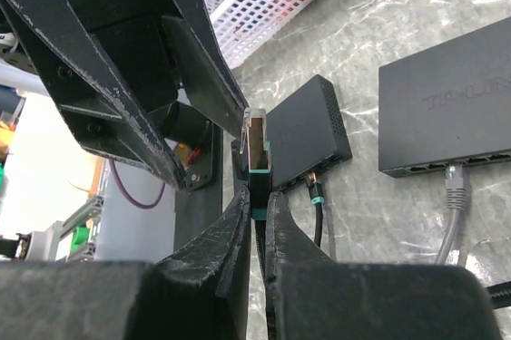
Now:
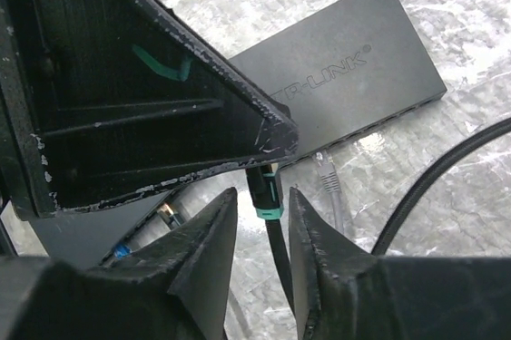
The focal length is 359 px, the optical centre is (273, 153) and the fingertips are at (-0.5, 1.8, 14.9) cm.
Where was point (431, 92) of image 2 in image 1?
out of view
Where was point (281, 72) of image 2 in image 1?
[442, 77]
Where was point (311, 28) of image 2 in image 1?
[489, 37]
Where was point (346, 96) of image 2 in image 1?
[501, 112]
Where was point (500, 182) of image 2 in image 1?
out of view
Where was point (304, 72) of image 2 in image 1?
[465, 81]
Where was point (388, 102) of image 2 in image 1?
out of view
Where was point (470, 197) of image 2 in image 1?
out of view
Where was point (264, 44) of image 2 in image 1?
[434, 49]
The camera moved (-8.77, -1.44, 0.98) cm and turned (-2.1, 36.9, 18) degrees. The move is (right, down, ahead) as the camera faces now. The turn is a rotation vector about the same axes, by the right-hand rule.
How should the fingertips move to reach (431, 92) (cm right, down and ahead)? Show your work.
In image 1: out of view, so can't triangulate
Depth by eye ≈ 25.1 cm
Right of the camera = (x - centre x) · depth / focal length = (431 - 273) · 25.1 / 359 = 11.0 cm
Down from the camera = (y - centre y) · depth / focal length = (92 - 153) · 25.1 / 359 = -4.3 cm
From the fingertips = (right, down, depth) - fingertips = (11.0, -4.3, 25.1) - (-0.5, 1.8, 14.9) = (11.5, -6.1, 10.2) cm
If I closed now, would that point be between the fingertips? no
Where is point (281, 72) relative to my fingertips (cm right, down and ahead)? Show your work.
In image 1: (442, 77)
Lens distortion: small
With the camera's turn undone = (442, 77) rotated by (2.1, -36.9, -18) degrees = (171, 57)
Shift in x = 171 - 281 = -110 px
Pixels from centre = 171 - 273 = -102 px
Depth = (focal length · move right - pixels from centre · move ahead) / shift = (359 · (-8.77) - (-102) · 0.98) / (-110) = (-3148.43 - (-99.96)) / (-110) = -3048.47 / (-110) = 27.7 cm
Right of the camera = (x - centre x) · depth / focal length = (281 - 273) · 27.7 / 359 = 0.6 cm
Down from the camera = (y - centre y) · depth / focal length = (72 - 153) · 27.7 / 359 = -6.2 cm
From the fingertips = (right, down, depth) - fingertips = (0.6, -6.2, 27.7) - (-0.5, 1.8, 14.9) = (1.1, -8.0, 12.8) cm
If I closed now, would that point be between the fingertips? no
